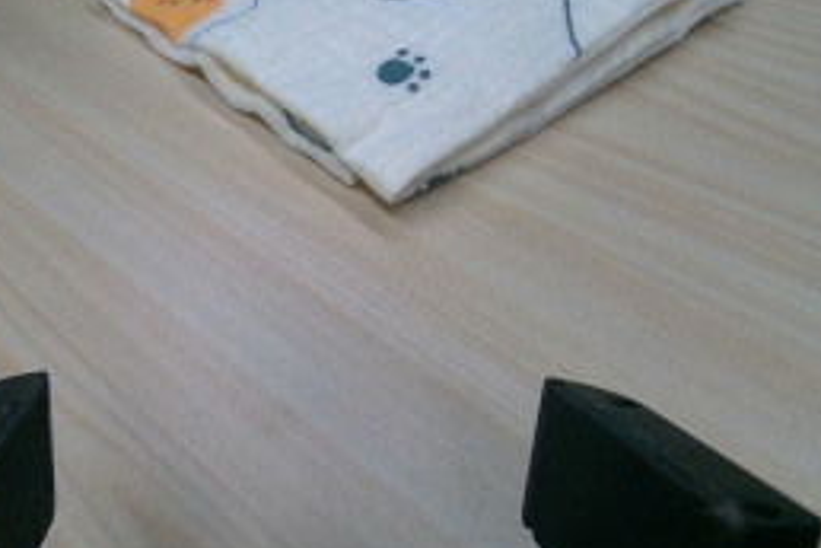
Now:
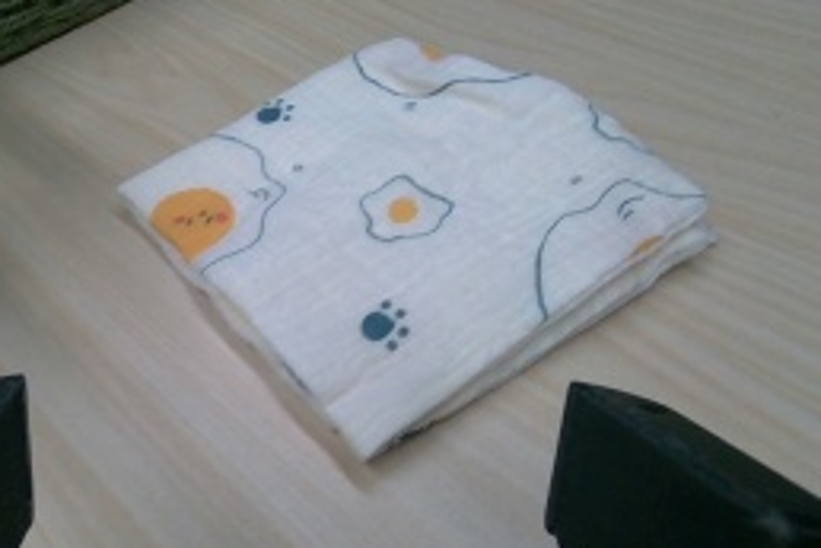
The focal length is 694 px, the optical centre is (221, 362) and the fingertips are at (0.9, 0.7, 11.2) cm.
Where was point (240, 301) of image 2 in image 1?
[239, 60]
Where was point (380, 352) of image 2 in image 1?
[401, 94]
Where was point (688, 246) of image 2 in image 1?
out of view
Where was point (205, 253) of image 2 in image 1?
[194, 26]
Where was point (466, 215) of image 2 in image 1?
out of view
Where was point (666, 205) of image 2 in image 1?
out of view
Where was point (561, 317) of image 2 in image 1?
[595, 55]
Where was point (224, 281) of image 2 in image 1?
[219, 43]
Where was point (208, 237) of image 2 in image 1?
[196, 13]
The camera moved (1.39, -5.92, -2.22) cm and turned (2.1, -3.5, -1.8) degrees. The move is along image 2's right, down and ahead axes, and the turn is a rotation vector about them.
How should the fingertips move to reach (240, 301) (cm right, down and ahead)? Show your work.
In image 1: (239, 60)
Lens distortion: small
With the camera's turn undone = (239, 60) rotated by (-2.1, 3.5, 1.8) degrees = (290, 90)
Parallax in y = 90 - 301 = -211 px
Pixels from centre = 90 - 362 = -272 px
Depth = (focal length * move down - pixels from centre * move ahead) / parallax = (694 * (-5.92) - (-272) * (-2.22)) / (-211) = (-4108.48 - 603.84) / (-211) = -4712.32 / (-211) = 22.3 cm
Right of the camera = (x - centre x) * depth / focal length = (240 - 221) * 22.3 / 694 = 0.6 cm
Down from the camera = (y - centre y) * depth / focal length = (301 - 362) * 22.3 / 694 = -2.0 cm
From the fingertips = (right, down, depth) - fingertips = (0.6, -2.0, 22.3) - (0.9, 0.7, 11.2) = (-0.3, -2.7, 11.1) cm
If I closed now, would that point be between the fingertips? no
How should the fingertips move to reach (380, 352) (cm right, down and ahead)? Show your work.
In image 1: (401, 94)
Lens distortion: small
With the camera's turn undone = (401, 94) rotated by (-2.1, 3.5, 1.8) degrees = (452, 125)
Parallax in y = 125 - 352 = -227 px
Pixels from centre = 125 - 362 = -237 px
Depth = (focal length * move down - pixels from centre * move ahead) / parallax = (694 * (-5.92) - (-237) * (-2.22)) / (-227) = (-4108.48 - 526.14) / (-227) = -4634.62 / (-227) = 20.4 cm
Right of the camera = (x - centre x) * depth / focal length = (380 - 221) * 20.4 / 694 = 4.7 cm
Down from the camera = (y - centre y) * depth / focal length = (352 - 362) * 20.4 / 694 = -0.3 cm
From the fingertips = (right, down, depth) - fingertips = (4.7, -0.3, 20.4) - (0.9, 0.7, 11.2) = (3.8, -1.0, 9.2) cm
If I closed now, would that point be between the fingertips? no
